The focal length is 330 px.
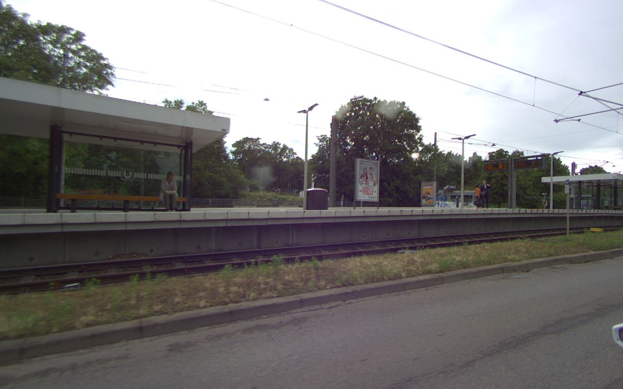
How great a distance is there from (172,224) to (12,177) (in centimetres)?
2487

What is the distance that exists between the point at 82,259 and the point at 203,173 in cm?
4238

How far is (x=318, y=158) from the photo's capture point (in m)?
43.4

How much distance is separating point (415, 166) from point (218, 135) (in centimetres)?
3820

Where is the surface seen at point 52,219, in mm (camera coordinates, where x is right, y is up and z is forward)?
(-5449, -503, 6874)

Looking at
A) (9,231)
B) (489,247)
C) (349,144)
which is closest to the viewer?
(9,231)

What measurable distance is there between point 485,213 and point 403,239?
6.41 metres

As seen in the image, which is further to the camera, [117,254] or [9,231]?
[117,254]

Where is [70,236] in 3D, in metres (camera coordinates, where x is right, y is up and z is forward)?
(-5.62, -0.95, 7.61)

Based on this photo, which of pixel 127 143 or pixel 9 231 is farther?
pixel 127 143

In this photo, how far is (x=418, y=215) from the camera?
13.0 meters

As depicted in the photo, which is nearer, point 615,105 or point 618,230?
point 618,230

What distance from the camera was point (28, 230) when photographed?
22.0 ft

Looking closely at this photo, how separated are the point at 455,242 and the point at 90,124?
37.4ft

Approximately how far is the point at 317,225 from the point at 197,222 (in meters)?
4.16

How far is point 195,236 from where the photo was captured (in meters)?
9.06

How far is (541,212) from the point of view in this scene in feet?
59.8

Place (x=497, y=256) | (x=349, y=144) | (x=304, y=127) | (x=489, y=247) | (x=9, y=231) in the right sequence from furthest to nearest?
(x=349, y=144)
(x=304, y=127)
(x=489, y=247)
(x=497, y=256)
(x=9, y=231)

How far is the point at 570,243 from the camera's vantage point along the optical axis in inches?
393

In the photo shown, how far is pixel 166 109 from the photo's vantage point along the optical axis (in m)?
8.47

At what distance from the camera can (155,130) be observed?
9419mm

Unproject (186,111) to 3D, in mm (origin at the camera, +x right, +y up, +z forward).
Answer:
(-3332, 2126, 8711)

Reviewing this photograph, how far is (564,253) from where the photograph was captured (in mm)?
8698
